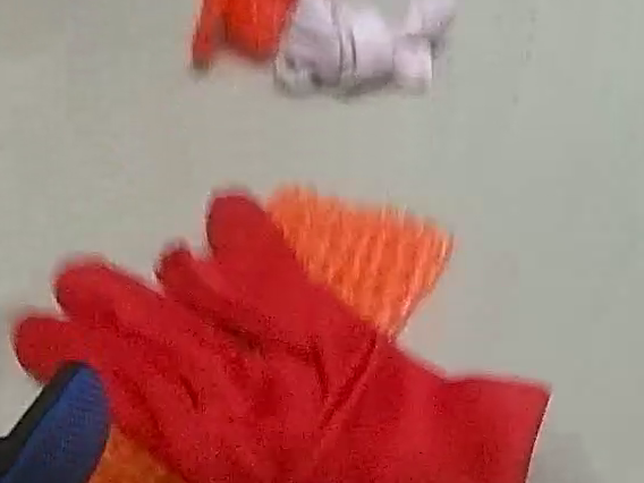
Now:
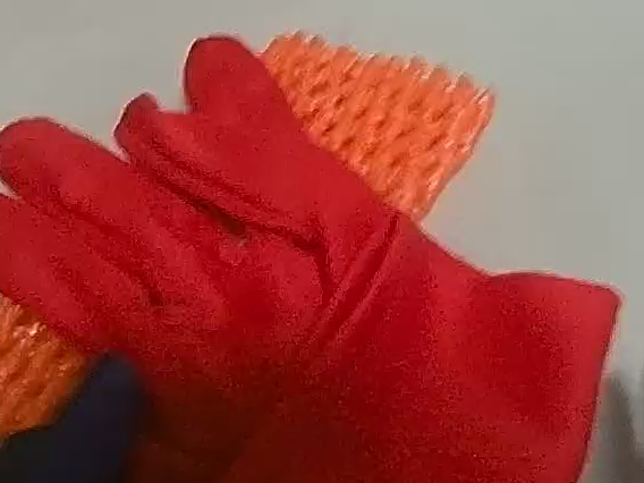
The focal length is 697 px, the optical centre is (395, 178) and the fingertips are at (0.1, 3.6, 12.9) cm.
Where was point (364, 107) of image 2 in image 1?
[350, 247]
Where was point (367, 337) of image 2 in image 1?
[356, 424]
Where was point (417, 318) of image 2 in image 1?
[393, 409]
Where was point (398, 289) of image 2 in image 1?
[378, 388]
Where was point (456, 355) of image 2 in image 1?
[423, 436]
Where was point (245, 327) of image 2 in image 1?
[263, 418]
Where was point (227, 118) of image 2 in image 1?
[243, 259]
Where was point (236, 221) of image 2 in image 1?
[253, 339]
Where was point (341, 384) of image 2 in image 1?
[337, 459]
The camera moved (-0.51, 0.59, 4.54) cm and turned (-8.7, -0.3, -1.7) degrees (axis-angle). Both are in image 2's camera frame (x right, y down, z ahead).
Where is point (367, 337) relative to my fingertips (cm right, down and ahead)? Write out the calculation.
In image 1: (356, 424)
Lens distortion: too large to triangulate
Depth by eye ≈ 11.7 cm
Right of the camera = (x - centre x) × depth / focal length = (367 - 395) × 11.7 / 697 = -0.5 cm
Down from the camera = (y - centre y) × depth / focal length = (337 - 178) × 11.7 / 697 = 2.7 cm
From the fingertips = (right, down, depth) - fingertips = (-0.5, 2.7, 11.7) - (0.1, 3.6, 12.9) = (-0.6, -0.9, -1.2) cm
Between the fingers? maybe
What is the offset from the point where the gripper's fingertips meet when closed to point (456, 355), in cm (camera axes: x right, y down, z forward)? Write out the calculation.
In image 1: (423, 436)
Lens distortion: small
Corrected for the turn = (423, 436) rotated by (8.7, 0.3, 1.7) degrees = (420, 322)
Shift in x = 420 - 456 = -36 px
Pixels from centre = 420 - 395 = 25 px
Depth = (focal length × move right - pixels from centre × move ahead) / shift = (697 × (-0.51) - 25 × 4.54) / (-36) = (-355.47 - 113.5) / (-36) = -468.97 / (-36) = 13.0 cm
Right of the camera = (x - centre x) × depth / focal length = (456 - 395) × 13.0 / 697 = 1.1 cm
Down from the camera = (y - centre y) × depth / focal length = (355 - 178) × 13.0 / 697 = 3.3 cm
From the fingertips = (right, down, depth) - fingertips = (1.1, 3.3, 13.0) - (0.1, 3.6, 12.9) = (1.0, -0.3, 0.1) cm
Between the fingers? yes
